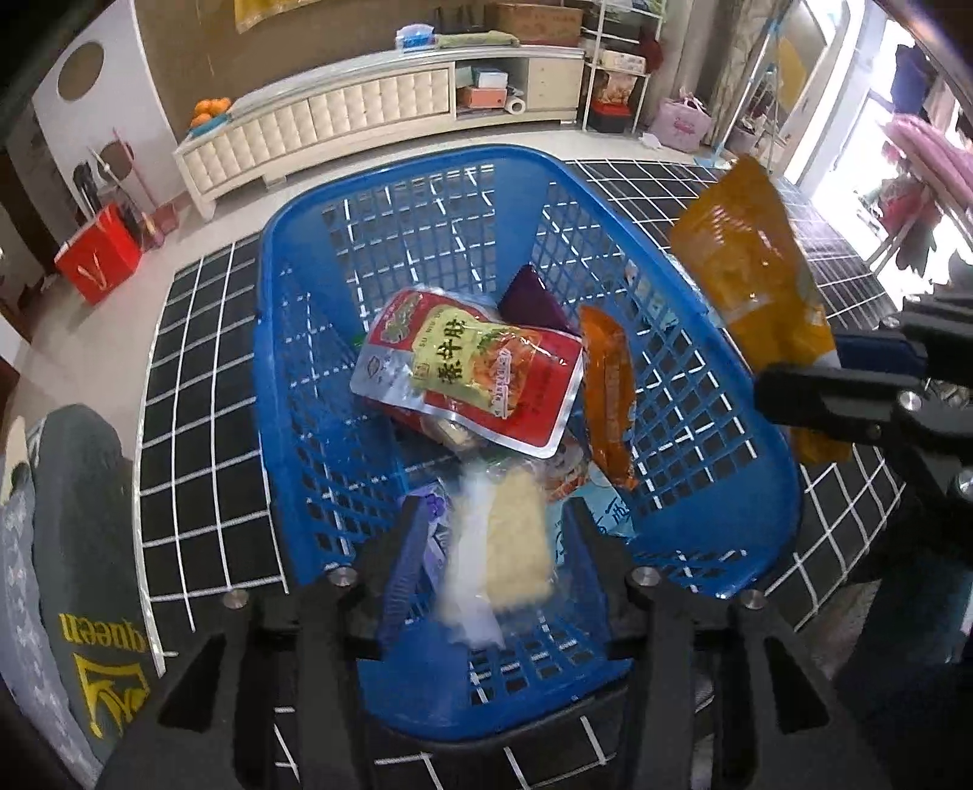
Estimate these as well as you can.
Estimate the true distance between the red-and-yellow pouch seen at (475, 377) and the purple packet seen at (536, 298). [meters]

0.079 m

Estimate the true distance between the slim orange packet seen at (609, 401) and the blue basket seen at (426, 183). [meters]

0.160 m

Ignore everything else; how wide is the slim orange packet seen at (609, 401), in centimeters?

About 2.7 cm.

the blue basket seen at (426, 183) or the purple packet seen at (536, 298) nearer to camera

The nearer one is the blue basket.

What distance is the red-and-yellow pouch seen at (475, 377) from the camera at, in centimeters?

Close to 19.6 cm.

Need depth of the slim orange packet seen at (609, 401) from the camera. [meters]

It's 0.175 m away.

